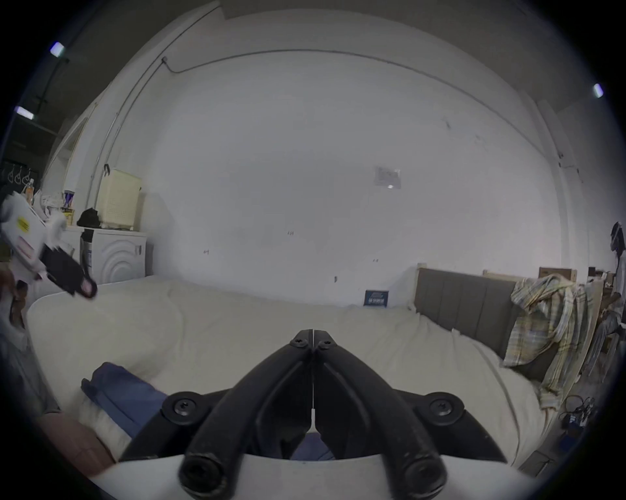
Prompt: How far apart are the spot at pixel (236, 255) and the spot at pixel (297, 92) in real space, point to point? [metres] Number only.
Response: 1.54

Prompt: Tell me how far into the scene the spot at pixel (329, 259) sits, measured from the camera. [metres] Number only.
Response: 1.26

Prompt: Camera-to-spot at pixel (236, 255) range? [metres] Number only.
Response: 1.26

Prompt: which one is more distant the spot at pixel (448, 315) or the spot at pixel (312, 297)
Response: spot at pixel (312, 297)

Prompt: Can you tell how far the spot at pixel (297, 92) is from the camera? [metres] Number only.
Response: 1.28

